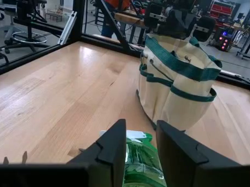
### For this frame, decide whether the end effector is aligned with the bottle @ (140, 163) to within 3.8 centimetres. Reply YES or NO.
NO.

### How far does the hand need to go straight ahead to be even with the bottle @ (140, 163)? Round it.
Something like 7 centimetres.

